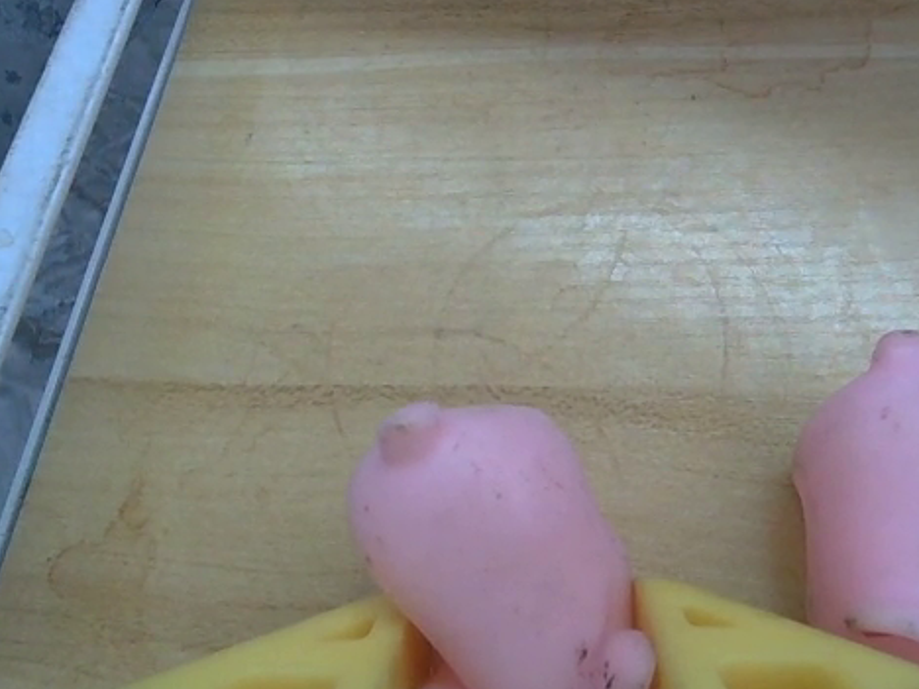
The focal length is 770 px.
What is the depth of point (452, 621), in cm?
7.4
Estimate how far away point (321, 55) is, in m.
0.16
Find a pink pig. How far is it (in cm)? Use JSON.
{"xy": [478, 536], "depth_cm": 7.4}
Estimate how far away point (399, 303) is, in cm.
13.1
